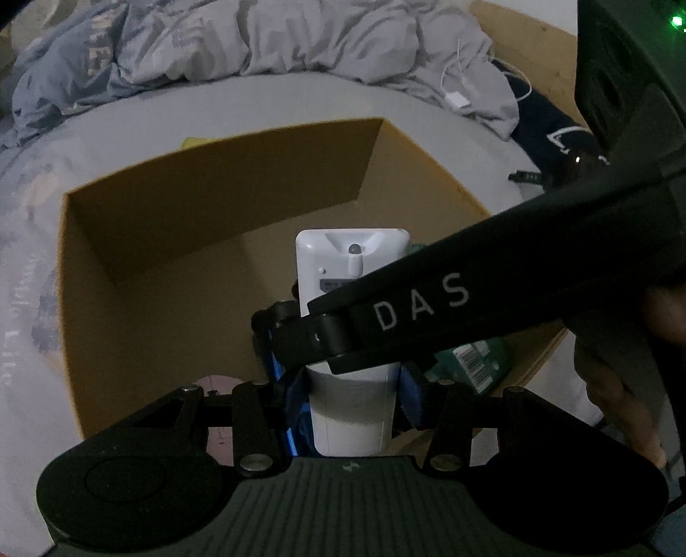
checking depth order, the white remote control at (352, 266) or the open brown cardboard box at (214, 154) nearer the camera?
The white remote control, I think.

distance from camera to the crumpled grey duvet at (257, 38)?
Its depth is about 0.565 metres.

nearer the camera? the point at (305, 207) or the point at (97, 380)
The closer one is the point at (97, 380).

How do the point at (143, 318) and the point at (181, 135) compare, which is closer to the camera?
The point at (143, 318) is in front.

